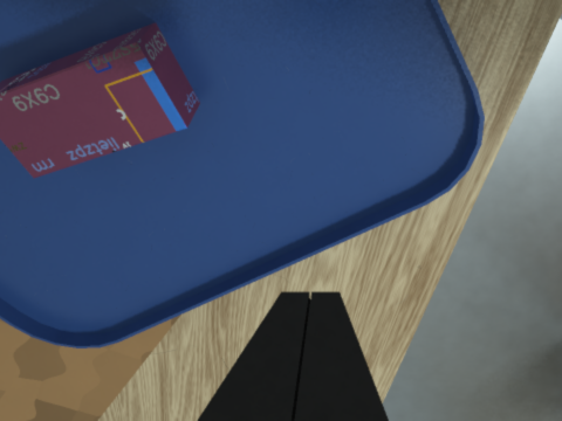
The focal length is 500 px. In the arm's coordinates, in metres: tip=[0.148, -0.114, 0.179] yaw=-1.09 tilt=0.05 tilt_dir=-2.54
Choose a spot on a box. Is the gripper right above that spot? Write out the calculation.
Box: at (91, 102)
Where the gripper would land: (324, 104)
Offset right in the picture ≈ -0.094 m
Offset up in the picture ≈ 0.014 m
Picture right, in the arm's axes = (cos(yaw), sin(yaw)) = (cos(-1.09), sin(-1.09)) = (0.462, -0.887)
Picture up, in the arm's axes = (-sin(yaw), cos(yaw)) = (0.887, 0.462)
Move = offset right · picture right + offset up · picture up = -0.094 · (0.462, -0.887) + 0.014 · (0.887, 0.462) = (-0.031, 0.090) m
New position = tip + move = (0.148, -0.114) + (-0.031, 0.090) = (0.117, -0.024) m
Length of the move = √((-0.031)² + 0.090²) = 0.095 m
Lined up (within 0.02 m)? 0.095 ≥ 0.02, so no
